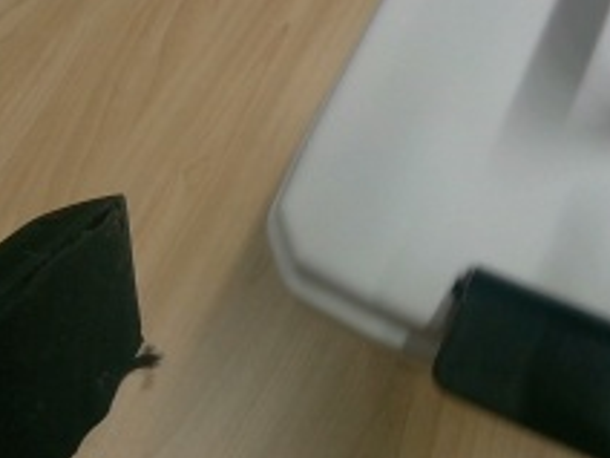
camera to the spot at <539, 185> distance pls
Round it.
15 cm
What depth does the camera see the spot at <237, 237> at? Round it.
32 cm
What's the distance to the spot at <145, 148> from the camera position? Round it.
35 cm
The spot at <96, 38> nearer to the lens than the spot at <545, 361>?
nope
I want to know how far the spot at <182, 381> is from the camera. Round it.
30 cm
Determine the distance from the spot at <182, 381> to the spot at <539, 185>. Round it.
21 cm
Work out how far the spot at <527, 96> is from the camera's viewpoint. Round it.
16 cm
Estimate the true distance between the spot at <237, 237> and the spot at <545, 361>. Round it.
22 cm
